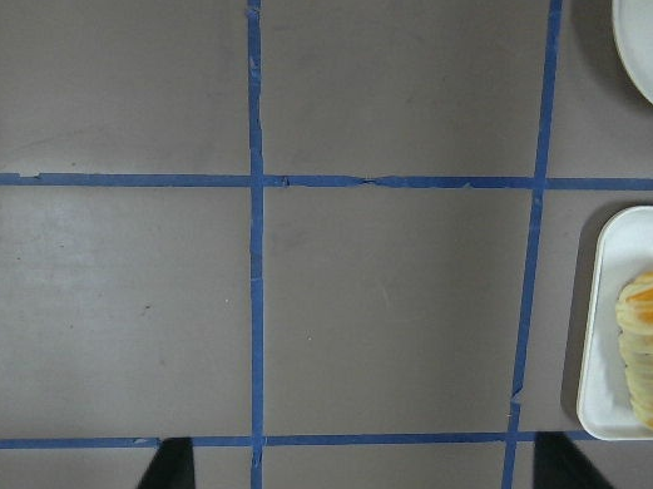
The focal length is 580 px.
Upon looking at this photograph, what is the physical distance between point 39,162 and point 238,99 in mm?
168

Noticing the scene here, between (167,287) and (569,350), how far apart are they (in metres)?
0.366

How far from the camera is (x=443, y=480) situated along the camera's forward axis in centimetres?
56.3

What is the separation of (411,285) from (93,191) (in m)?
0.279

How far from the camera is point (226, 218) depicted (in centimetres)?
48.5

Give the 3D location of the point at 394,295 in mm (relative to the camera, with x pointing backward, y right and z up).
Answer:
(-512, 59, -45)

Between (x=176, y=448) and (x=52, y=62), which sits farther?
(x=52, y=62)

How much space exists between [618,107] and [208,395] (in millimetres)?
430

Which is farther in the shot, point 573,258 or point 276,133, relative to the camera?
point 573,258

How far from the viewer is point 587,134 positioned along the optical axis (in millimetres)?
488

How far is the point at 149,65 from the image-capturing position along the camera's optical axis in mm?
451

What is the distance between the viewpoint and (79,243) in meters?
0.481

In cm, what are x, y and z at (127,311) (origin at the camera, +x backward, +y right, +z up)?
(-49.8, -17.2, -5.8)

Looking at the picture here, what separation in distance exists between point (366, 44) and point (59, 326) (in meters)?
0.349

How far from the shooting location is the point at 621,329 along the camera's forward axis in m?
0.529

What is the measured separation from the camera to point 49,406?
0.514 m

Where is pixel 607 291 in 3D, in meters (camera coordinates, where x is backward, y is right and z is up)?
(-0.521, 0.249, -0.042)

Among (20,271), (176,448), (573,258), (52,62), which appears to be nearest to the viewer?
(176,448)

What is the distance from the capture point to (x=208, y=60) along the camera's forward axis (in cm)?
45.3

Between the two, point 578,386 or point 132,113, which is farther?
point 578,386

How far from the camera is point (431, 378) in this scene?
1.754 ft

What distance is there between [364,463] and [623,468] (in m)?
0.256

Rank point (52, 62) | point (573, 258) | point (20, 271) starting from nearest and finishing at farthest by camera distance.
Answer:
point (52, 62), point (20, 271), point (573, 258)
